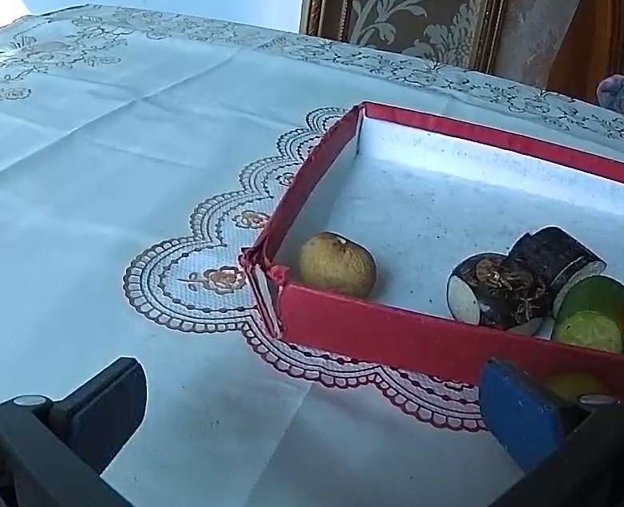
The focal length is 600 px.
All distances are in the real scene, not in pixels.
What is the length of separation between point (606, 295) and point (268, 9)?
0.816 metres

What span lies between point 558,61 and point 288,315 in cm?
121.1

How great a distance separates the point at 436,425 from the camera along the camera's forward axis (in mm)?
194

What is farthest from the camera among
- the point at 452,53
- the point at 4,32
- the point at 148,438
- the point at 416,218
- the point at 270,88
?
the point at 452,53

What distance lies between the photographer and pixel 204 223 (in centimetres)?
28.2

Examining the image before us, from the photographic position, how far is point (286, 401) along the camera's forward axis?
0.639 ft

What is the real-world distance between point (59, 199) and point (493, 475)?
0.234 metres

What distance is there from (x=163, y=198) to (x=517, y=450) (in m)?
0.227

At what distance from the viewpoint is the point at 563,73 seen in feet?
3.890

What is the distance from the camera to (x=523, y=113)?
527 mm

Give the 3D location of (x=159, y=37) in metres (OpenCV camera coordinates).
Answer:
(-0.157, -0.220, 0.572)

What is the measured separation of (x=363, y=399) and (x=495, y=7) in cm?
102.3

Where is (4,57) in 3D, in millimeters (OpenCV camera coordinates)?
(-282, -175, 474)

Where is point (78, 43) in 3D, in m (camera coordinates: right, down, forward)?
(-0.227, -0.202, 0.524)

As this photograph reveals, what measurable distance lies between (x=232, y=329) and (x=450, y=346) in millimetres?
80

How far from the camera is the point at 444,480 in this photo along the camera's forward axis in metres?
0.175

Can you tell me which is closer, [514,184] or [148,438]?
[148,438]

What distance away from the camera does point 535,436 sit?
10.9cm

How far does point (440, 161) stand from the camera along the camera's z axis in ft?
1.185

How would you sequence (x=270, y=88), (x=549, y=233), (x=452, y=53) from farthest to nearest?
(x=452, y=53) → (x=270, y=88) → (x=549, y=233)

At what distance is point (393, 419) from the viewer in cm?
19.5

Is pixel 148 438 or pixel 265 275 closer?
pixel 148 438

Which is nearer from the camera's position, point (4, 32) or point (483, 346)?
point (483, 346)
